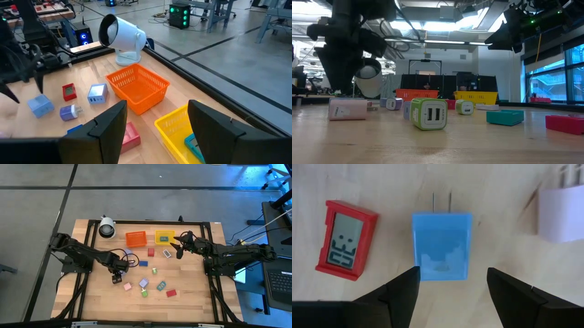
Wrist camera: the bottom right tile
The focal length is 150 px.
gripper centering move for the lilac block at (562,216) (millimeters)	right by 87, then up by 39
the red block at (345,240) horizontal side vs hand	left
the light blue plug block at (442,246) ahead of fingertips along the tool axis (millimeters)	10
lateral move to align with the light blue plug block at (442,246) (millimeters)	left by 8
